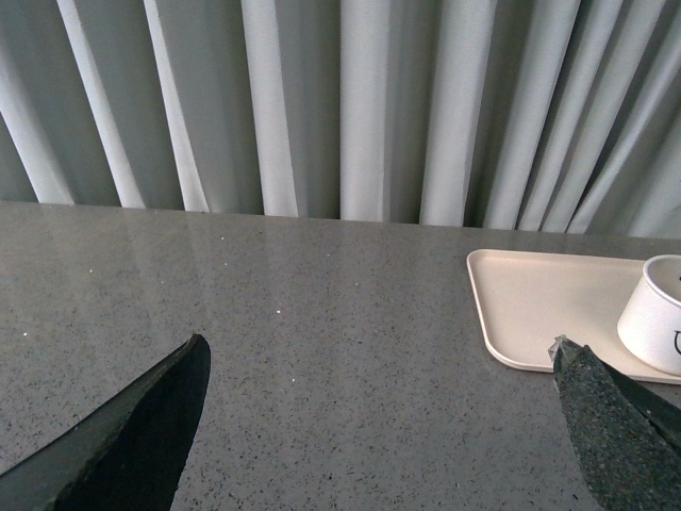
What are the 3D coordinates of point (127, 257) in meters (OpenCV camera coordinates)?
(-0.298, -0.007, 0.594)

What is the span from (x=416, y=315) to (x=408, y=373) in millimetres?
92

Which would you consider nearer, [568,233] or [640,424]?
[640,424]

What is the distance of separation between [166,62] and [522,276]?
1.806ft

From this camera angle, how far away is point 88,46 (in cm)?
56.7

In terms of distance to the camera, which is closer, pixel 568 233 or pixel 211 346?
pixel 211 346

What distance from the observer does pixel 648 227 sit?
657mm

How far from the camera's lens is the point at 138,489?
0.072 meters

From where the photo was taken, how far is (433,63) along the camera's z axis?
0.578 m

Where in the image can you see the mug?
[655, 325]

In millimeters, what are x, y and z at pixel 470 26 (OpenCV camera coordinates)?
(162, -292, 521)

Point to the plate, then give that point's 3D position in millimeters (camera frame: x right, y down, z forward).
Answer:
(543, 298), at (249, 44, 517)

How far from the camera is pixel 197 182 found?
0.678m

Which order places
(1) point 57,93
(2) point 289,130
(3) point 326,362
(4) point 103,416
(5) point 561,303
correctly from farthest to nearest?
(1) point 57,93, (2) point 289,130, (5) point 561,303, (3) point 326,362, (4) point 103,416

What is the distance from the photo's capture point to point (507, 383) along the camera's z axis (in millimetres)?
399

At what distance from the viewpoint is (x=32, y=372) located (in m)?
0.407

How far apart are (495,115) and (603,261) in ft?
0.835

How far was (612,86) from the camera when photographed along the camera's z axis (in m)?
0.528

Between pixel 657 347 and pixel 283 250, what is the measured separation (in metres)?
0.448
